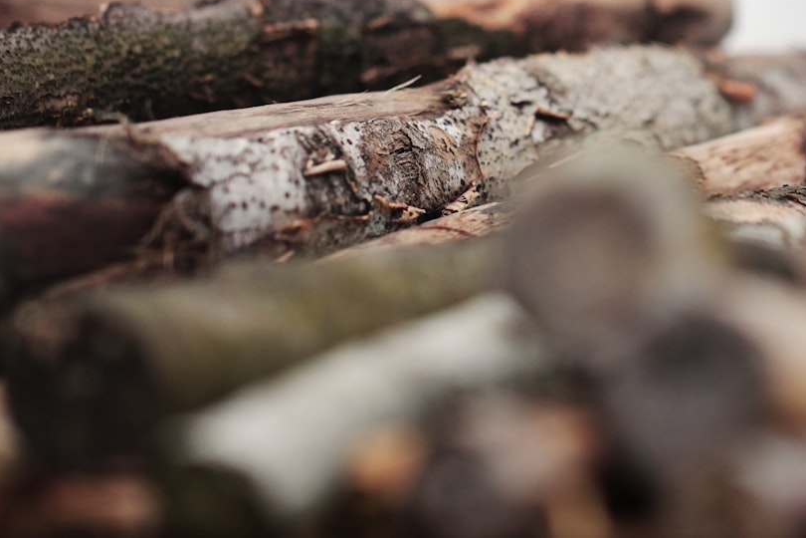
> From where this photo was taken, how far away is the brown log seen at (207, 341)? [centimetres] Tell me briefly.
It's 40.3 centimetres away.
